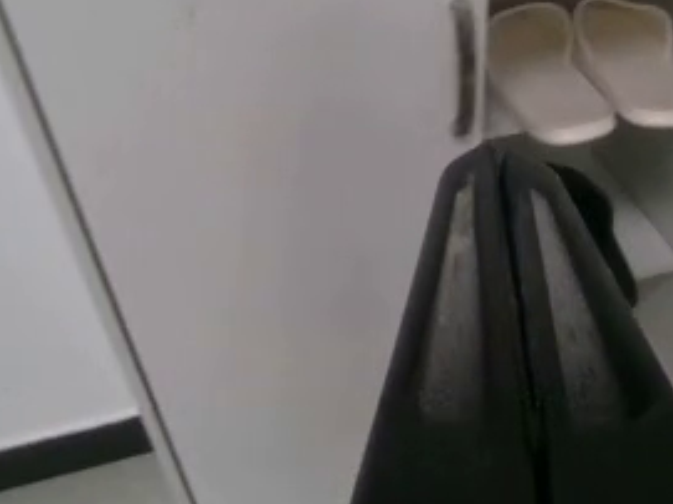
Prompt: Depth estimate for the surface at (x=338, y=371), please. Report lengths in centimeters.
Response: Approximately 57.8 centimetres

Prompt: Where along the depth axis is the surface at (x=247, y=309), counting from the camera, in centimeters?
Response: Approximately 51.1 centimetres

Prompt: I'd like the distance from the camera to the surface at (x=264, y=33). Report lengths in centimeters.
Response: Approximately 39.0 centimetres

Prompt: Please tell me the depth of the surface at (x=73, y=48) as seen from the camera. Report lengths in centimeters.
Response: Approximately 37.2 centimetres

Prompt: Figure out whether the surface at (x=48, y=222) or the surface at (x=122, y=60) is nearer the camera.
Response: The surface at (x=122, y=60)

